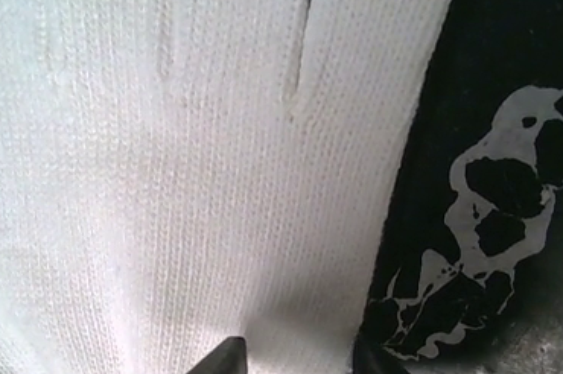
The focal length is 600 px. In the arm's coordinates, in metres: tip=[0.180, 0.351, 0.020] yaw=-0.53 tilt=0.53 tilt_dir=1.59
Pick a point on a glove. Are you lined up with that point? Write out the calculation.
Glove: pixel (195, 110)
Where the gripper would land: (303, 345)
Offset right in the image ≈ -0.024 m
Offset up in the image ≈ 0.058 m
Image right, in the arm's axes = (cos(yaw), sin(yaw)) = (cos(-0.53), sin(-0.53)) = (0.863, -0.506)
Image up, in the arm's axes = (-sin(yaw), cos(yaw)) = (0.506, 0.863)
Move = offset right × image right + offset up × image up = -0.024 × (0.863, -0.506) + 0.058 × (0.506, 0.863) = (0.009, 0.062) m
Target = tip + move = (0.180, 0.351) + (0.009, 0.062) = (0.189, 0.413) m
Distance to move = √(0.009² + 0.062²) = 0.063 m
Lined up (within 0.02 m)? 0.063 ≥ 0.02, so no
